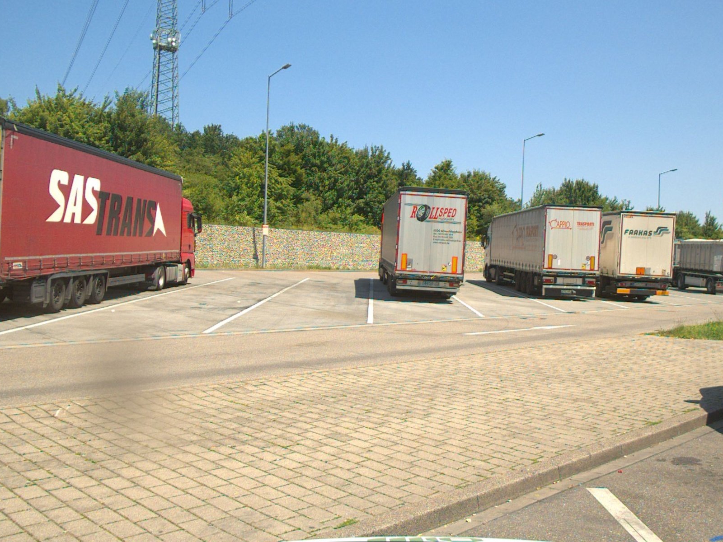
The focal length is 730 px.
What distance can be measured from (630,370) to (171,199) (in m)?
20.3

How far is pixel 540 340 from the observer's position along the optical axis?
14739mm

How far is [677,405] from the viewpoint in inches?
304

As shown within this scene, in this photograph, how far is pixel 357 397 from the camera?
24.8ft

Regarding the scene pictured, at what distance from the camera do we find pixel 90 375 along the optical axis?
939cm

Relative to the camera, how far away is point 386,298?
91.6 feet

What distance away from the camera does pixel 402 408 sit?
710cm

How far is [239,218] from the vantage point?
5042cm

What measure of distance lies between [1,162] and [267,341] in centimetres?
636

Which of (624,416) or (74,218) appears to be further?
(74,218)

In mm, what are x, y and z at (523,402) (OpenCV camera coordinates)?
(1719, 1329, 7701)

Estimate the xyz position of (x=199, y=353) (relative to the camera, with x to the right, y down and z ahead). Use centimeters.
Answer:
(-262, 128, 1189)

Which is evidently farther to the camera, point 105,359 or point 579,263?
point 579,263

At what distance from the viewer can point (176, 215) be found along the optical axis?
2748 centimetres

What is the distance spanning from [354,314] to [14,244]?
29.9ft

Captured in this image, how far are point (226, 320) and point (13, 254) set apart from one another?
4876 millimetres

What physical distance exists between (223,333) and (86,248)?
5.87m

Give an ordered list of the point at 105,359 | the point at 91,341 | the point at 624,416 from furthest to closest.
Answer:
the point at 91,341 > the point at 105,359 > the point at 624,416

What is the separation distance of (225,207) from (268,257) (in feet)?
14.7

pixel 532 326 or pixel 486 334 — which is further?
pixel 532 326

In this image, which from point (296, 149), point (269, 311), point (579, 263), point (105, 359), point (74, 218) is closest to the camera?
point (105, 359)

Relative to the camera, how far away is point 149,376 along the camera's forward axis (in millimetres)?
9389

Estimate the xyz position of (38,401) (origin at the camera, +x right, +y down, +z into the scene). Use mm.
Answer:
(-3335, 1288, 7663)
